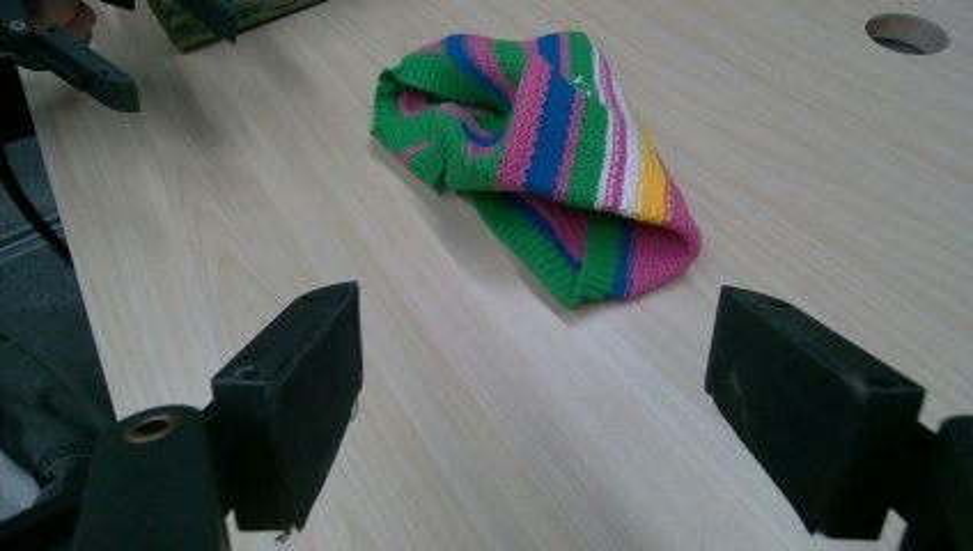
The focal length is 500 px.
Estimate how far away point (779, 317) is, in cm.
8.3
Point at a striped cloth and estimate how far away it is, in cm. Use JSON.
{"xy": [570, 219], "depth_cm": 25.4}
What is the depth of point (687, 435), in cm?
20.0
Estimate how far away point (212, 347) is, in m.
0.24
